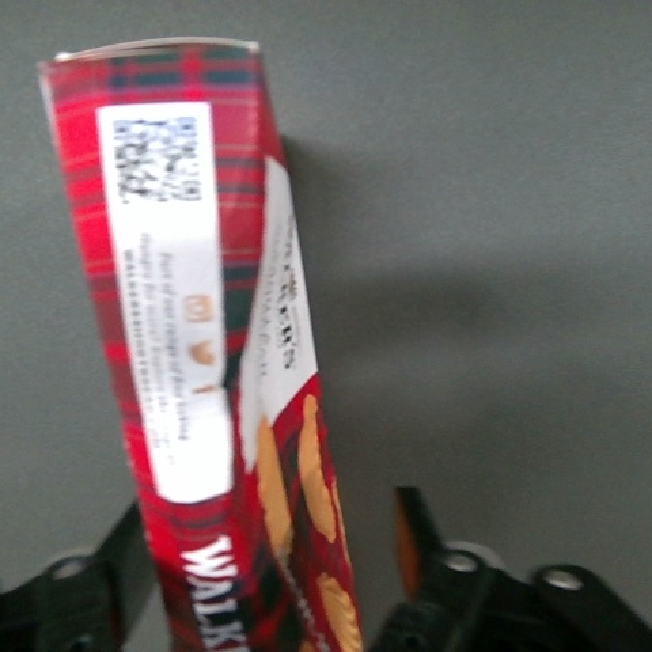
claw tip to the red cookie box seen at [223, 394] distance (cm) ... 8
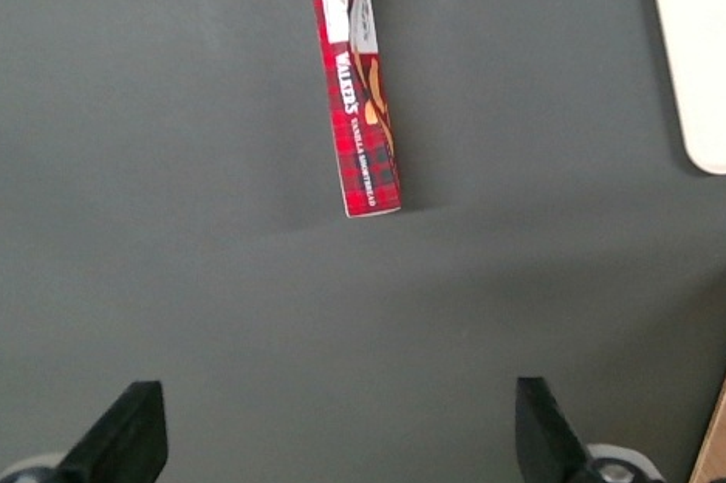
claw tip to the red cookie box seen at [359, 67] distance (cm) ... 31
